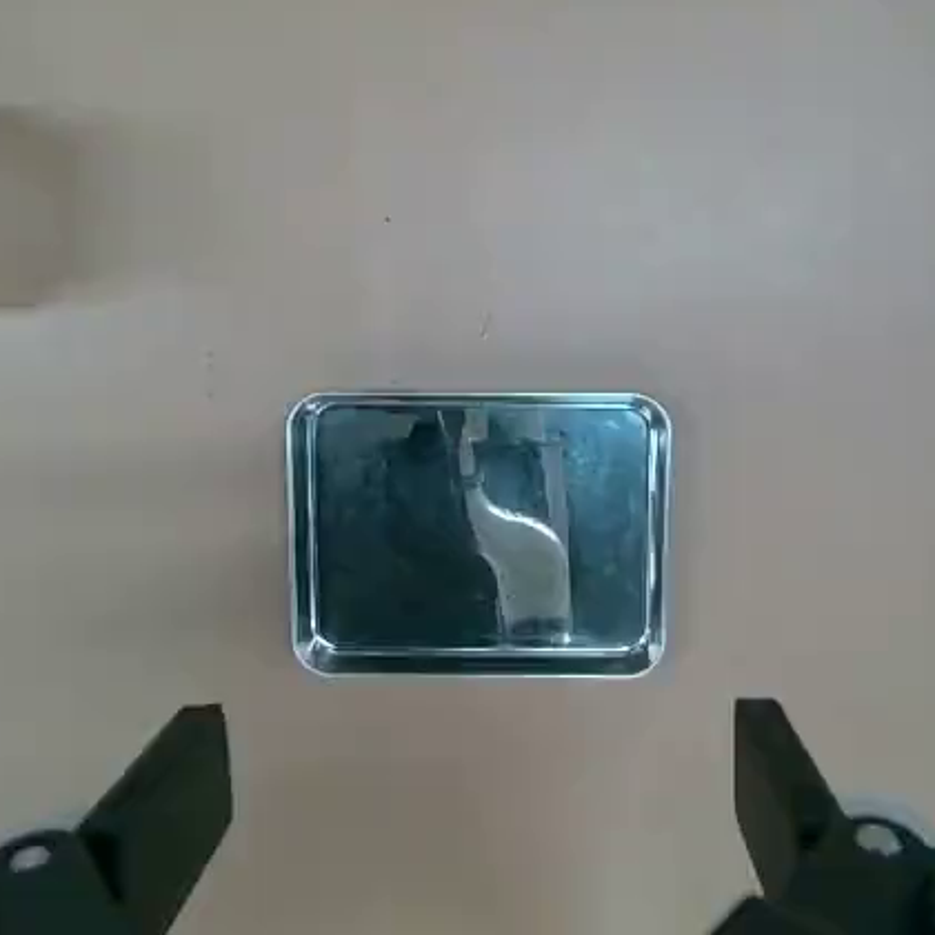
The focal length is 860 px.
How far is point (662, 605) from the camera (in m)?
0.624
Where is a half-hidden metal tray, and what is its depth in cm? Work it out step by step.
Pixel: (480, 534)
Edge pixels: (292, 535), (665, 535)
Apparent size = 665 - 292 = 373 px
Real size ≈ 26.6 cm
Distance = focal length × real size / apparent size = 860 × 26.6 / 373 = 61.3 cm
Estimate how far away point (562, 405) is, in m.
0.604
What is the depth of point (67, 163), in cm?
59.0
